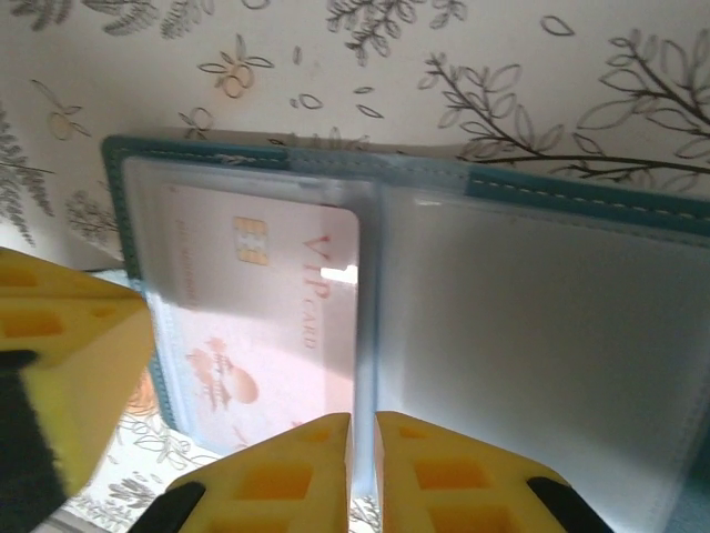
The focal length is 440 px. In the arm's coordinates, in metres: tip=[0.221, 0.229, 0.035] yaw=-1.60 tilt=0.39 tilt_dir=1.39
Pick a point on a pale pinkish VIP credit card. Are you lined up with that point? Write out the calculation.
Pale pinkish VIP credit card: at (260, 297)
Where the gripper would land: (387, 386)
Gap right in the picture ~ -0.035 m
Gap up in the picture ~ 0.020 m
Picture right, in the arm's axes = (cos(yaw), sin(yaw)) = (cos(-1.60), sin(-1.60)) = (-0.029, -1.000)
Picture up, in the arm's axes = (-sin(yaw), cos(yaw)) = (1.000, -0.029)
Move = gap right * picture right + gap up * picture up = -0.035 * (-0.029, -1.000) + 0.020 * (1.000, -0.029) = (0.021, 0.034) m
Goal = tip + move = (0.221, 0.229) + (0.021, 0.034) = (0.242, 0.263) m
Length of the move = sqrt(0.021**2 + 0.034**2) = 0.040 m
Lined up (within 0.02 m)? 0.040 >= 0.02, so no
